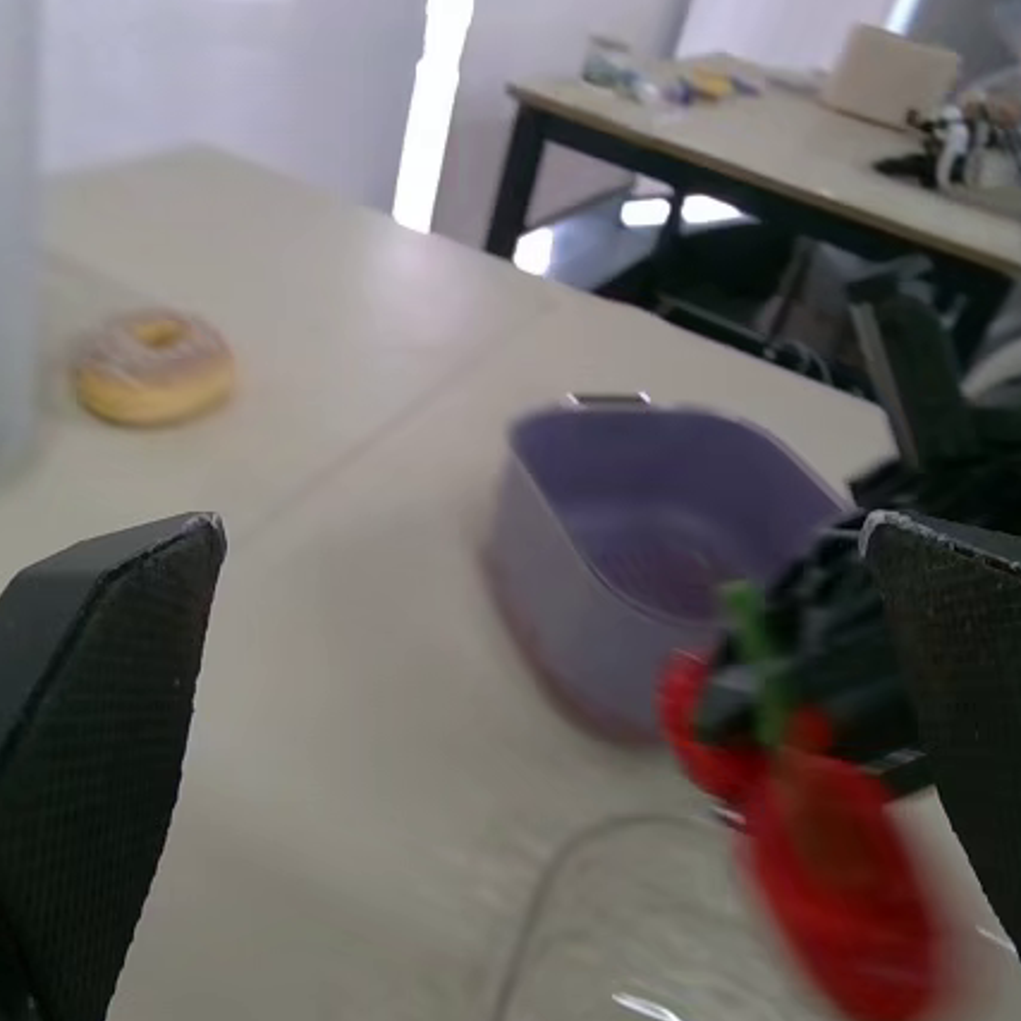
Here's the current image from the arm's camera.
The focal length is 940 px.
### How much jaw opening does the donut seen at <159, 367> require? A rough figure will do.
8cm

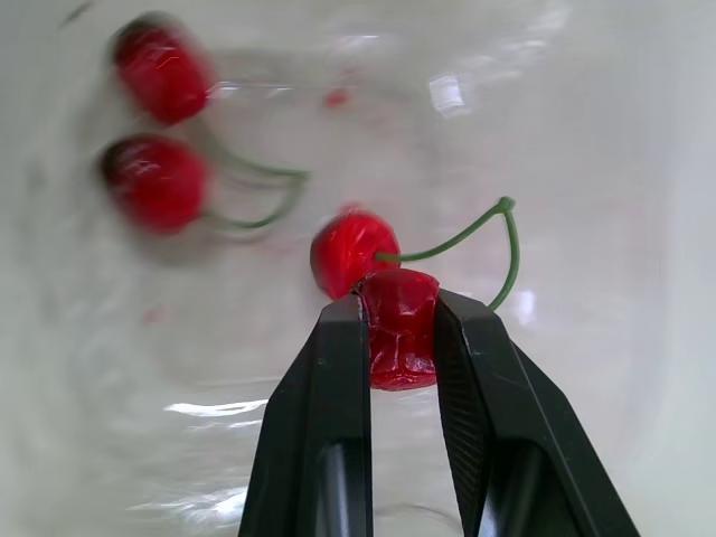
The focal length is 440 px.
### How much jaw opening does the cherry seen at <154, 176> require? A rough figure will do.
3cm

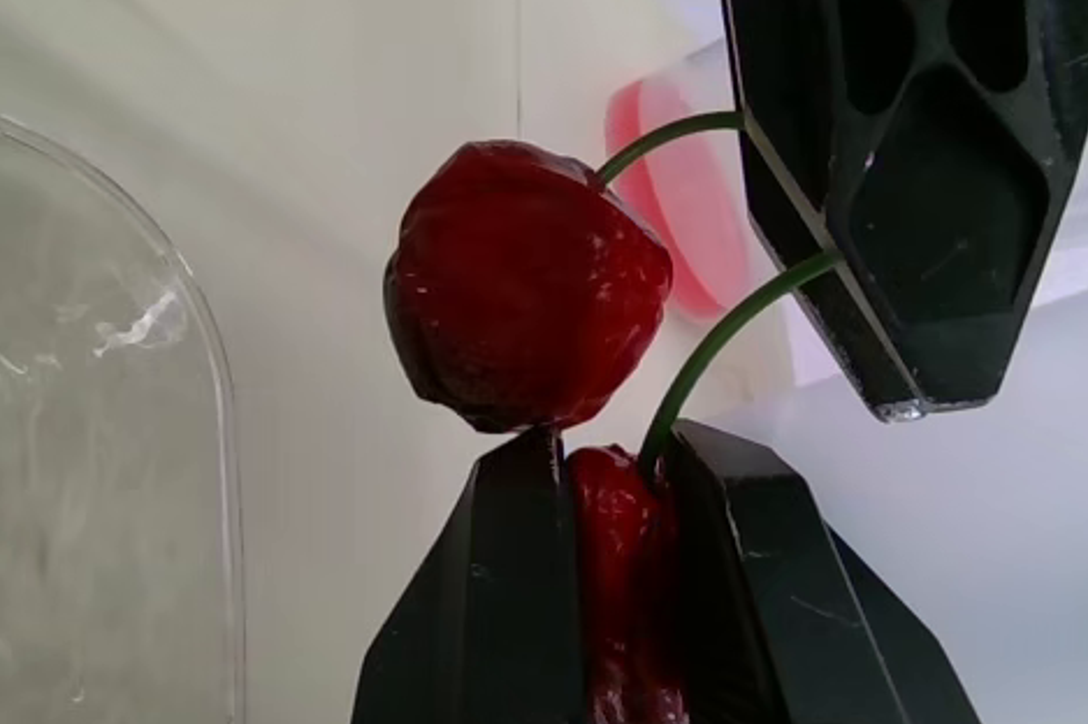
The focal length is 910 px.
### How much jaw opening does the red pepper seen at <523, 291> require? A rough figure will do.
3cm

